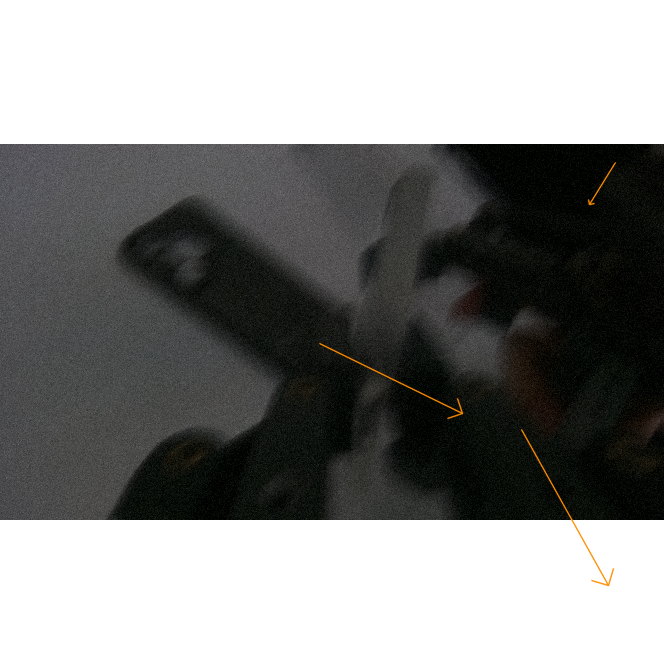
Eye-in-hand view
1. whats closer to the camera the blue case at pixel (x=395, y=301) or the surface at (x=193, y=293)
the blue case at pixel (x=395, y=301)
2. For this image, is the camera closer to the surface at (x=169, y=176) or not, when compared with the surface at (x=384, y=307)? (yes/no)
no
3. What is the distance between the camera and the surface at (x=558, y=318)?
~133 mm
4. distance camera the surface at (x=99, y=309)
~220 mm
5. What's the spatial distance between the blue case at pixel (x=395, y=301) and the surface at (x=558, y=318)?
~92 mm
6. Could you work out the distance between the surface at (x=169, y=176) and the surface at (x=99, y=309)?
~136 mm
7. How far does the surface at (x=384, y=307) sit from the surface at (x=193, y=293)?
~196 mm
